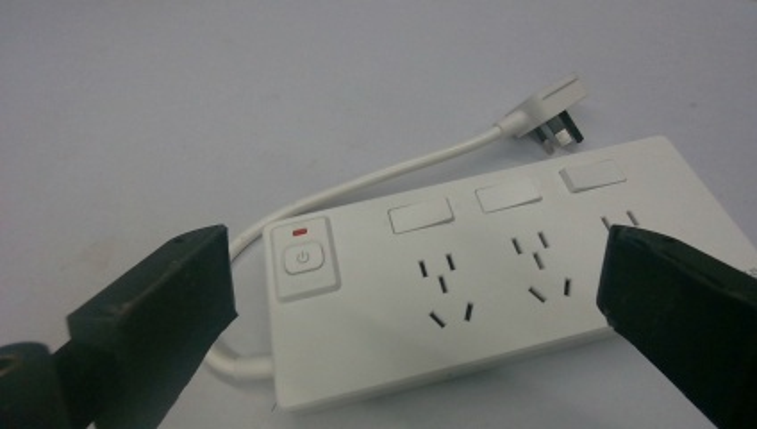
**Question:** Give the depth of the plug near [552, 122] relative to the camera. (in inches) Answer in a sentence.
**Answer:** The z-distance from the camera to the plug near [552, 122] is 8.6 in.

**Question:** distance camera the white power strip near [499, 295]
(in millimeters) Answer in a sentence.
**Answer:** In camera coordinates, the white power strip near [499, 295] has a depth of 166 mm.

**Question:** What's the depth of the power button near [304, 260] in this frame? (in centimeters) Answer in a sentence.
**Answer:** The z-distance from the camera to the power button near [304, 260] is 17.7 cm.

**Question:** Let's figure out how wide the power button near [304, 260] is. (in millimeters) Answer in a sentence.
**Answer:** From the image, the width of the power button near [304, 260] is estimated at 17 mm.

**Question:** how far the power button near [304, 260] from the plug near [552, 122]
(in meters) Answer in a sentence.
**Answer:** Going straight from the power button near [304, 260] to the plug near [552, 122] covers 0.156 m.

